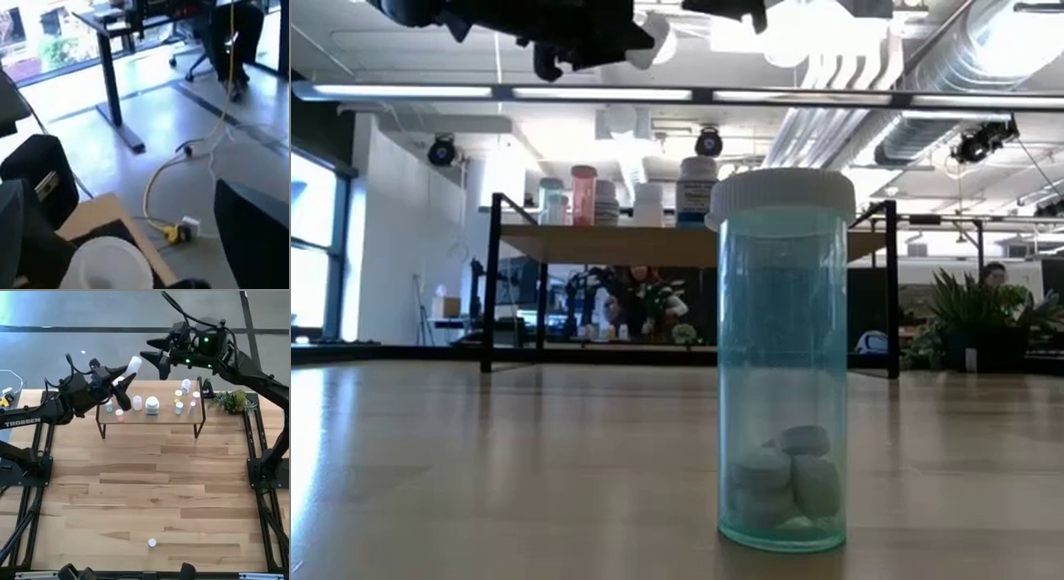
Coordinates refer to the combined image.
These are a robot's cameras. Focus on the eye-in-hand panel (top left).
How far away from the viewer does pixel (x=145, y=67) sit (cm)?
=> 364.7 cm from the camera.
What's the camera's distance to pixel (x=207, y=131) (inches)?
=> Looks like 104.7 in.
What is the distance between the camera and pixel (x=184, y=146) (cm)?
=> Pixel (x=184, y=146) sits about 252.9 cm away.
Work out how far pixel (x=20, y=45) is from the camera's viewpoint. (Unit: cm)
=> About 348.0 cm from the camera.
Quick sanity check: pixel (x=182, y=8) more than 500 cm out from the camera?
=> Nope.
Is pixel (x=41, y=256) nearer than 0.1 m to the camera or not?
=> Nope.
